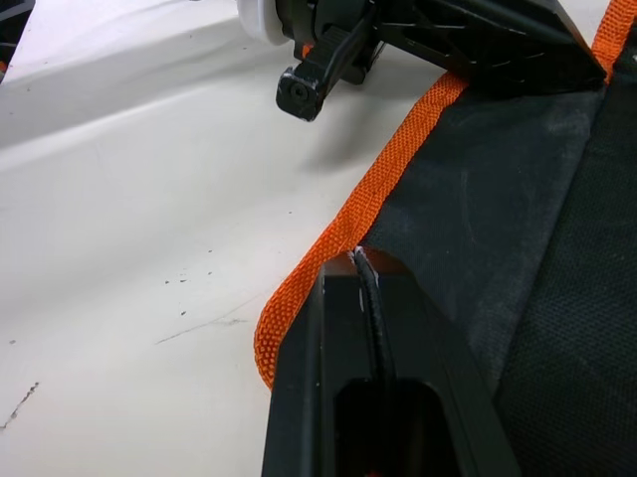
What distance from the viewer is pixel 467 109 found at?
0.441ft

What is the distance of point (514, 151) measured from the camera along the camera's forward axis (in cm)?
12.2

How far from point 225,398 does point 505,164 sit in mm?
104

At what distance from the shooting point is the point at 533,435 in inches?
3.05

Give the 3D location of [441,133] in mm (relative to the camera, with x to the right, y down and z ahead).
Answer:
(41, -33, 131)

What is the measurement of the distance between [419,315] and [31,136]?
0.19m

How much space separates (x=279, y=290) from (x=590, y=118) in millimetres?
111

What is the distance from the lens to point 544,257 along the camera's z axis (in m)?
0.10

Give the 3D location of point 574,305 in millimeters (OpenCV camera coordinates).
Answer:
(59, 17, 90)

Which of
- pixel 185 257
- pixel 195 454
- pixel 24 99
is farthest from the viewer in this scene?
pixel 24 99

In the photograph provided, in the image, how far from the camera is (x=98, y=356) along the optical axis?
0.11 meters

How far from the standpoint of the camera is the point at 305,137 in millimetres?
142

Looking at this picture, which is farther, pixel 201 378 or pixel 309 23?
pixel 309 23

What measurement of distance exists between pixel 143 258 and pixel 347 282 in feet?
0.26

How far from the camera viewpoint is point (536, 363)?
8.4 cm

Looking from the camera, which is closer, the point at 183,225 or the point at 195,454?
the point at 195,454

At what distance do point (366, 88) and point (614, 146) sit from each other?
0.08m

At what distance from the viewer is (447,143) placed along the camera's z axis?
0.13 metres

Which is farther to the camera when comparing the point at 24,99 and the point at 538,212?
the point at 24,99

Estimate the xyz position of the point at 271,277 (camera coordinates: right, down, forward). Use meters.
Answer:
(-0.014, 0.013, 0.112)

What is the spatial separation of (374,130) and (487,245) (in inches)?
2.25

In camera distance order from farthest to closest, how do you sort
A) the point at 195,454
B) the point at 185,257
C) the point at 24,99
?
the point at 24,99, the point at 185,257, the point at 195,454

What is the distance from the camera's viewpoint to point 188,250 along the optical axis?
12.4 cm
